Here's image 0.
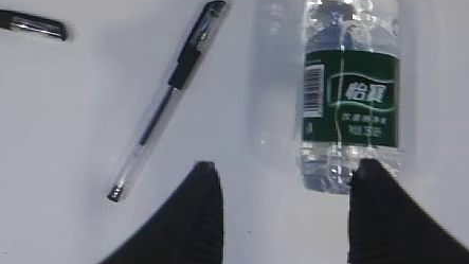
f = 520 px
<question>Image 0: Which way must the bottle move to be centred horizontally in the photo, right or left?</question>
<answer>left</answer>
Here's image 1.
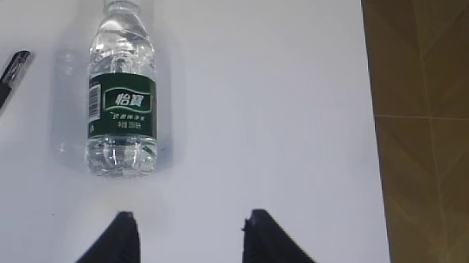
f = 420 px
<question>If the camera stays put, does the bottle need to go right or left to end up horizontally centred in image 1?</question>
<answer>right</answer>
